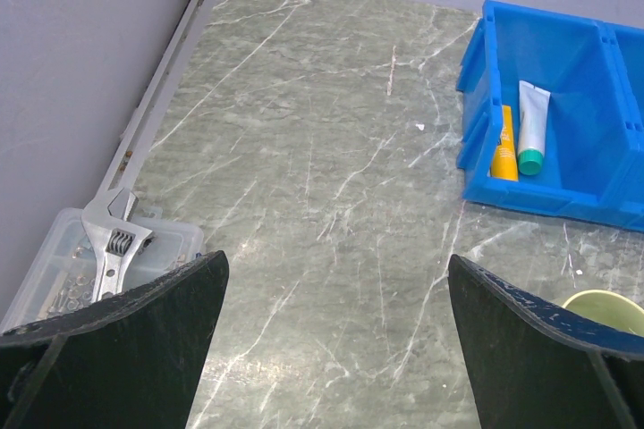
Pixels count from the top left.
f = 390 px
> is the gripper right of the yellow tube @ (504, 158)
No.
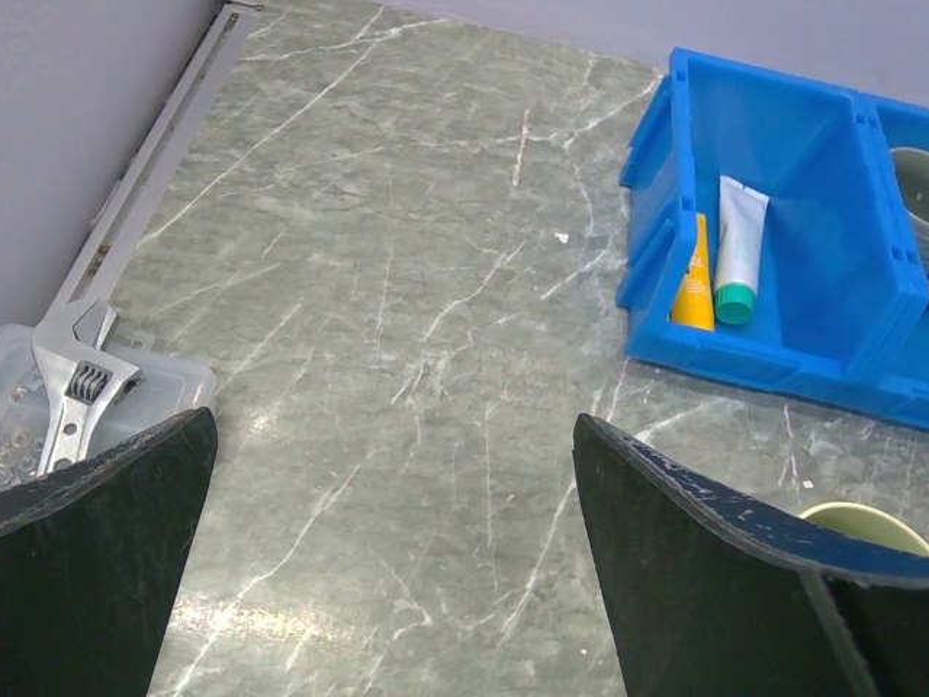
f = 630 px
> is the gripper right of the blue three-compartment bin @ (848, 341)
No.
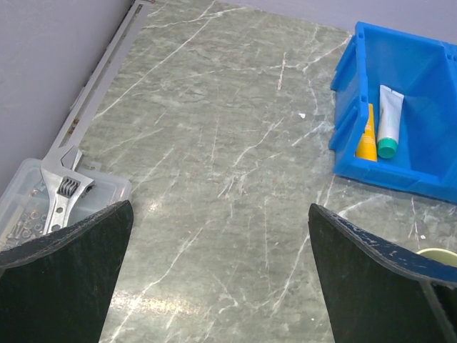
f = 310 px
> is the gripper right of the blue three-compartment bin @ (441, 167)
No.
